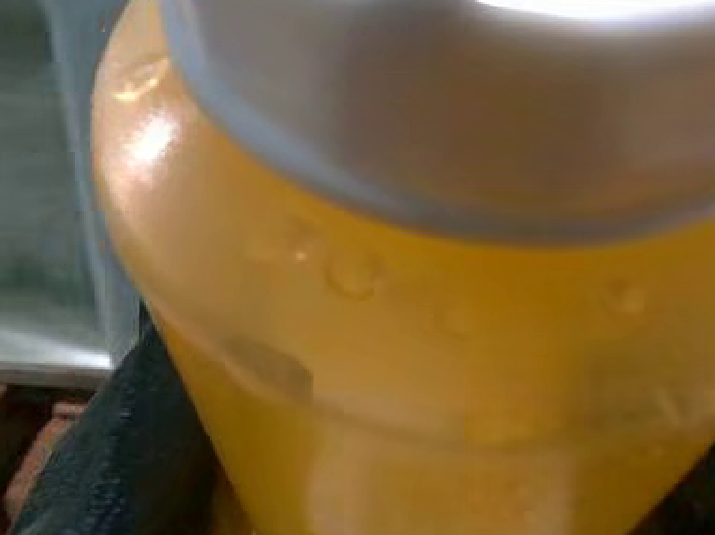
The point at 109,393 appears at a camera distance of 3 inches.
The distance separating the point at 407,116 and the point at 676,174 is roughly 1 inch.
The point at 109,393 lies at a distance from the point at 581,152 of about 2 inches.
